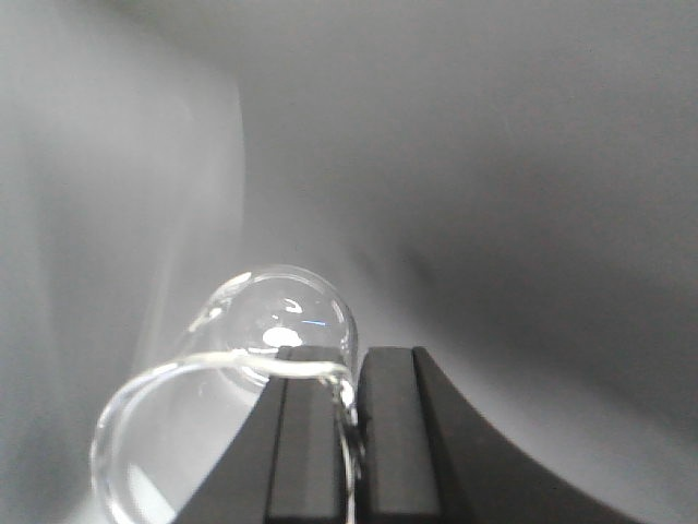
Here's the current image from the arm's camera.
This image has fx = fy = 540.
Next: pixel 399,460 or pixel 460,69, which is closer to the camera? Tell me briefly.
I'd say pixel 399,460.
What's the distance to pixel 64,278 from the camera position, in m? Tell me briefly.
About 0.426 metres from the camera.
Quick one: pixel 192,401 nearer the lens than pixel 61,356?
Yes.
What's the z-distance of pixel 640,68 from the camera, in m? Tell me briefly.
Somewhere near 0.336 metres.
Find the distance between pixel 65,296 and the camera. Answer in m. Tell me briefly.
Around 0.420 metres.
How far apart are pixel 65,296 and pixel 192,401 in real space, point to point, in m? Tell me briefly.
I get 0.241 metres.
